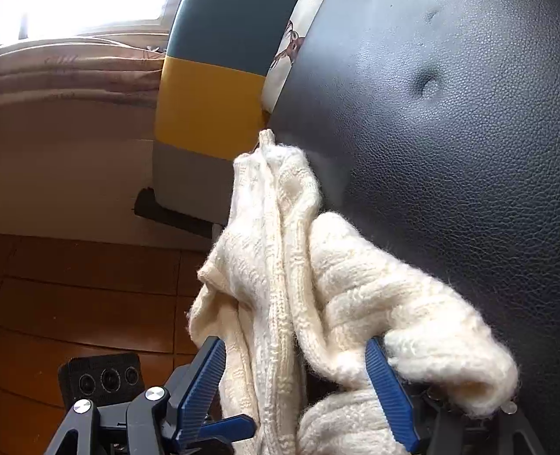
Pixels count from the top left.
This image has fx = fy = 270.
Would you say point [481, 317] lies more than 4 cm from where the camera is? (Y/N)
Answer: Y.
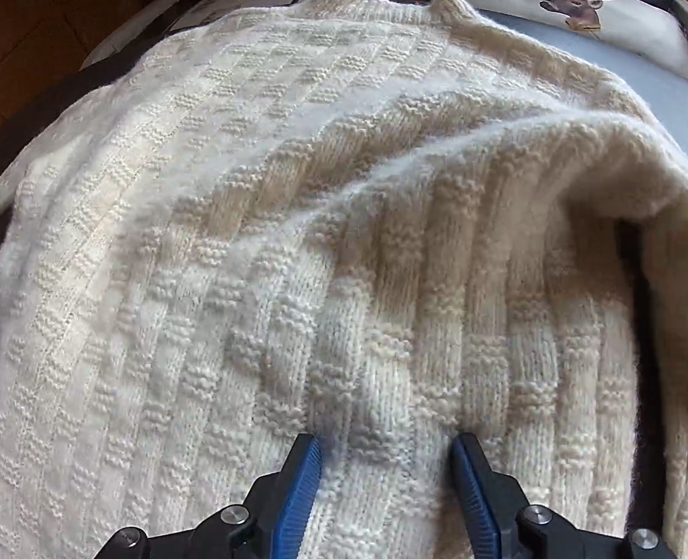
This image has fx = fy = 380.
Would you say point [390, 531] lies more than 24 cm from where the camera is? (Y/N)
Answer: N.
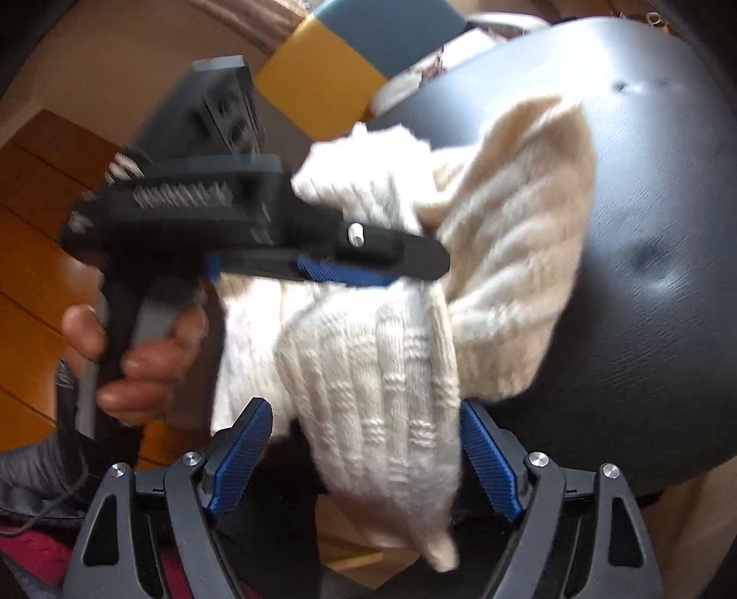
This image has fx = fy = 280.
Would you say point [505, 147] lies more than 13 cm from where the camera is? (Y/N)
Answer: N.
